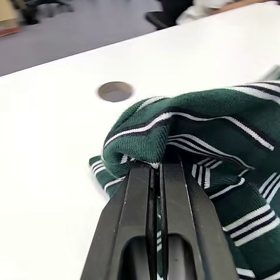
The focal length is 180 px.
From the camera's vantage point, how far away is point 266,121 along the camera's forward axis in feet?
0.268

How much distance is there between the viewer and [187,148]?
90 millimetres

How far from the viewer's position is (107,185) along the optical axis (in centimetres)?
16.0

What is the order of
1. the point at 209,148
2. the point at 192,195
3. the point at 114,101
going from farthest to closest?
1. the point at 114,101
2. the point at 209,148
3. the point at 192,195

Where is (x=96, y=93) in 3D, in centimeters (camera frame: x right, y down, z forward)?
(-6.9, -7.3, 28.5)

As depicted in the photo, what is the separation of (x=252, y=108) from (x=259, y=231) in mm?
65

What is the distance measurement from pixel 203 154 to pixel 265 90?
38mm

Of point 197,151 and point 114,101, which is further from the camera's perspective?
point 114,101

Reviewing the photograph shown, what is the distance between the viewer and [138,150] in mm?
80

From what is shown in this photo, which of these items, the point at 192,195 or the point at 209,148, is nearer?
the point at 192,195

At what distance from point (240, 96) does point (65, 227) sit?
15.7 cm

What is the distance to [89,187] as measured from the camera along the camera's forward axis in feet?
0.557

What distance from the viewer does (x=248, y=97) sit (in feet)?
0.242

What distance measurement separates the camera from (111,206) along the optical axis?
0.201ft

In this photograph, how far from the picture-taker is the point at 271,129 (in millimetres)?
83

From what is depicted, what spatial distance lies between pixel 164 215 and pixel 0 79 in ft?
1.198

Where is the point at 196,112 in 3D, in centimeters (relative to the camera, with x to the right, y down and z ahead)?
(2.5, -1.2, 7.9)
